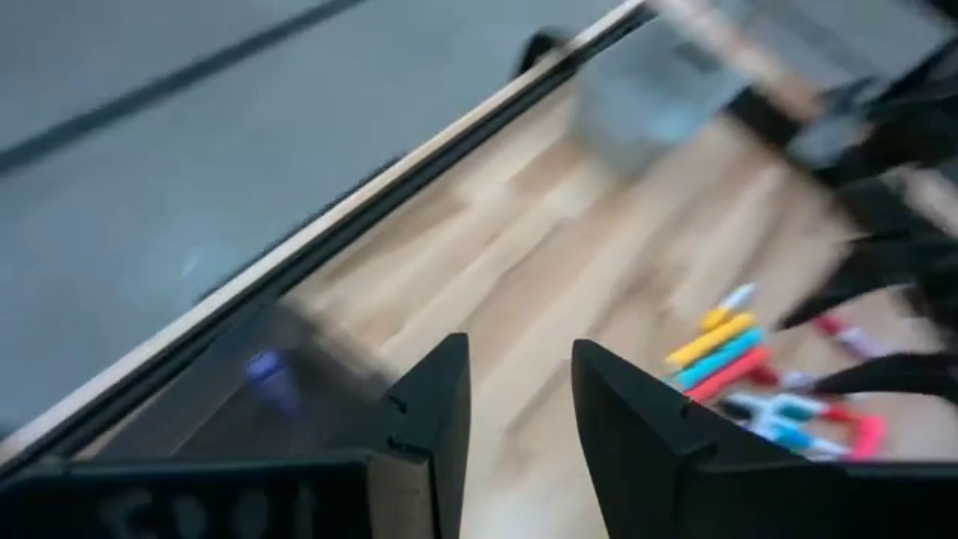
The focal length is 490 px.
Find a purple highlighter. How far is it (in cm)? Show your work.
Location: (267, 369)
Edge pixels: (258, 353), (289, 414)
Apparent size = √((289 − 258)² + (414 − 353)²) = 68 px
Physical size ≈ 5.9 cm
Depth = focal length × physical size / apparent size = 490 × 5.9 / 68 = 42.5 cm
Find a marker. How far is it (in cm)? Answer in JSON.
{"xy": [743, 292], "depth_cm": 54.5}
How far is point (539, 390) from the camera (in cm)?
45.3
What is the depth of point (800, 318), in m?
0.336
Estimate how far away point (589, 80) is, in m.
0.536
